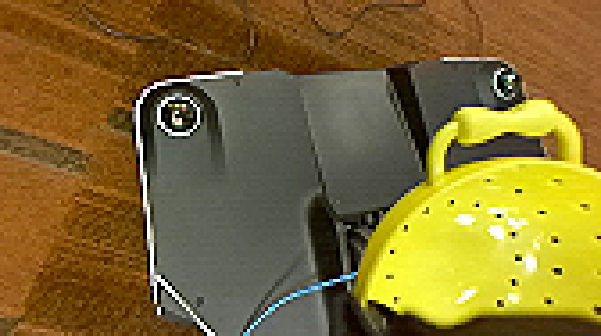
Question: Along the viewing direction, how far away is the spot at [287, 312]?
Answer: Maybe 39.3 centimeters.

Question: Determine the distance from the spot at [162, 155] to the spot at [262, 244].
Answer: Around 16.8 centimeters.

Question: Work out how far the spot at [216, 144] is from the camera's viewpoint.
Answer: 42.3 centimeters.

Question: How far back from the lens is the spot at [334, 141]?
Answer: Approximately 48.3 centimeters.

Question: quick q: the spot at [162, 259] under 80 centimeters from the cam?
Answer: yes

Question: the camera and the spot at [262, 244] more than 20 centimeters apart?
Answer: yes

